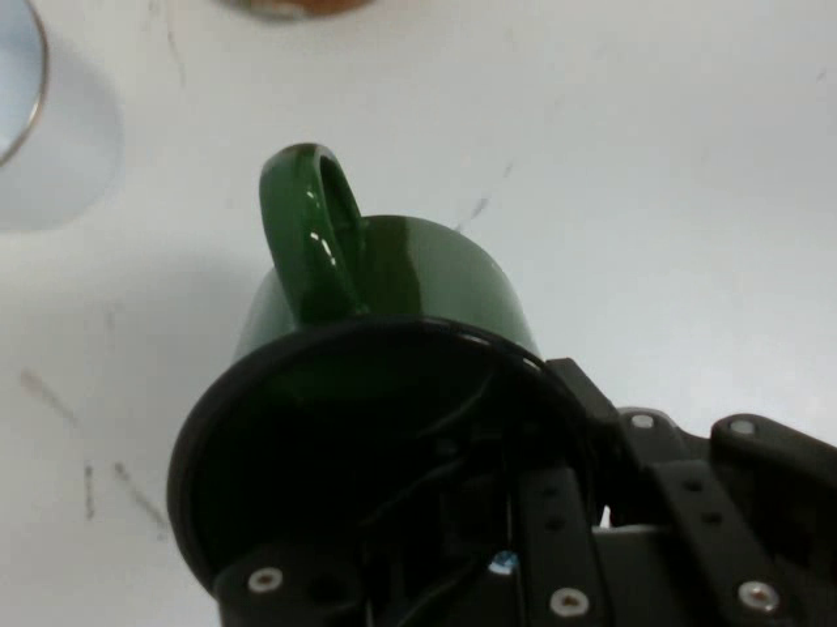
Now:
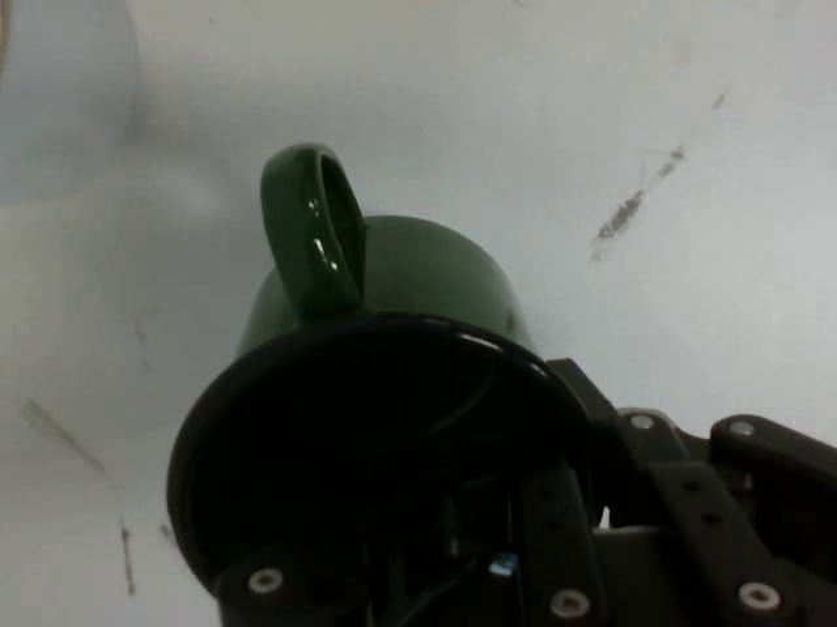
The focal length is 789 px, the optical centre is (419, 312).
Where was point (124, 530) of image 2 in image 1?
[88, 468]
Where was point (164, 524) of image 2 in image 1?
[117, 465]
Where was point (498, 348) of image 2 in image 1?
moved
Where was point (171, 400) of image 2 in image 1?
[129, 370]
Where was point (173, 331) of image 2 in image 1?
[133, 320]
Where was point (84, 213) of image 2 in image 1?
[76, 239]
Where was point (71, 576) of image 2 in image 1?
[45, 504]
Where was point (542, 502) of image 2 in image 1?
on the gripper
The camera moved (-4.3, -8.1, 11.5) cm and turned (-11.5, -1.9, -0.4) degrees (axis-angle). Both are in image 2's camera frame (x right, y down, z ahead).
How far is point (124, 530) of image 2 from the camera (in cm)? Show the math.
Same point in image 1: (88, 468)
Lens distortion: small
Without the rotation = (88, 468) rotated by (11.5, 1.9, 0.4) degrees = (124, 305)
Parallax in y = 305 - 530 = -225 px
Pixels from centre = 305 - 312 = -7 px
Depth = (focal length × move down - pixels from centre × move ahead) / parallax = (789 × (-8.1) - (-7) × 11.5) / (-225) = (-6390.9 - (-80.5)) / (-225) = -6310.4 / (-225) = 28.0 cm
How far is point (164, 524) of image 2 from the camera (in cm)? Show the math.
Same point in image 1: (117, 465)
Lens distortion: small
Without the rotation = (117, 465) rotated by (11.5, 1.9, 0.4) degrees = (151, 302)
Parallax in y = 302 - 524 = -222 px
Pixels from centre = 302 - 312 = -10 px
Depth = (focal length × move down - pixels from centre × move ahead) / parallax = (789 × (-8.1) - (-10) × 11.5) / (-222) = (-6390.9 - (-115)) / (-222) = -6275.9 / (-222) = 28.3 cm
